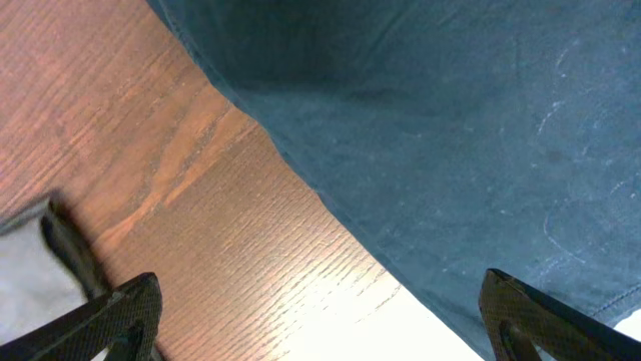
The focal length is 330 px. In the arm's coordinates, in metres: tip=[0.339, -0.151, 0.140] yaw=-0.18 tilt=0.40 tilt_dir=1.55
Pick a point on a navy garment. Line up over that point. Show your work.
Navy garment: at (446, 109)
Going straight down, the gripper lands at: (332, 218)
Offset right in the picture ≈ 0.078 m
Offset up in the picture ≈ 0.077 m
Picture right, in the arm's axes = (cos(yaw), sin(yaw)) = (cos(-0.18), sin(-0.18)) = (0.984, -0.179)
Picture up, in the arm's axes = (-sin(yaw), cos(yaw)) = (0.179, 0.984)
Move = offset right · picture right + offset up · picture up = 0.078 · (0.984, -0.179) + 0.077 · (0.179, 0.984) = (0.091, 0.062) m
Goal = tip + move = (0.339, -0.151) + (0.091, 0.062) = (0.430, -0.089) m
Length of the move = √(0.091² + 0.062²) = 0.110 m
Lined up to begin with (within 0.02 m)? 0.110 ≥ 0.02, so no
